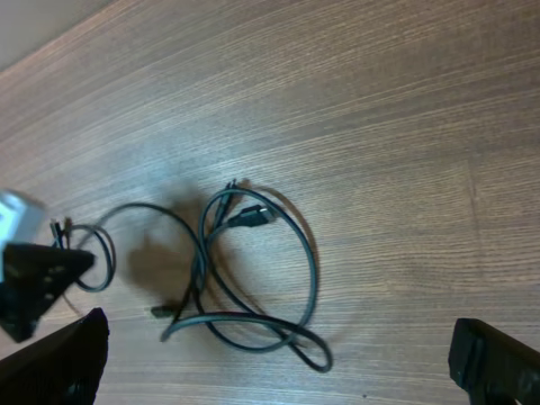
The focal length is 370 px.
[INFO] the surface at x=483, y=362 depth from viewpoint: 82 mm
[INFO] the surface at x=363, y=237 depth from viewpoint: 318 mm
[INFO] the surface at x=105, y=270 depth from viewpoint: 466 mm
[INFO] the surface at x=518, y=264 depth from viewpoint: 265 mm
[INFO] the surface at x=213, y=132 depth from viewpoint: 389 mm
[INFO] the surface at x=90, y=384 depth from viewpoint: 89 mm
